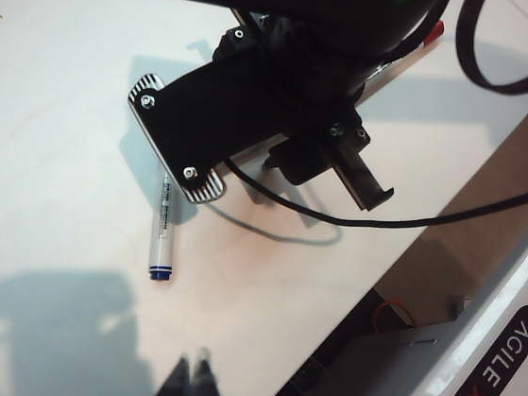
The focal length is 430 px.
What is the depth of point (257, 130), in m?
0.224
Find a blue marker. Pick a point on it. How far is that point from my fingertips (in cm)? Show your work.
Where the fingertips would meet: at (191, 376), depth ≈ 9.5 cm
Blue marker: at (161, 241), depth ≈ 30.6 cm
Ahead = object depth - fingertip depth = 30.6 - 9.5 = 21.1 cm
Right of the fingertips ≈ -4.2 cm
Down from the fingertips ≈ -1.1 cm
Straight-line distance = sqrt(ahead^2 + right^2 + down^2) = sqrt(21.1^2 + (-4.2)^2 + (-1.1)^2) = 21.5 cm
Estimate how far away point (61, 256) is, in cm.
29.9
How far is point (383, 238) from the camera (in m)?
0.349
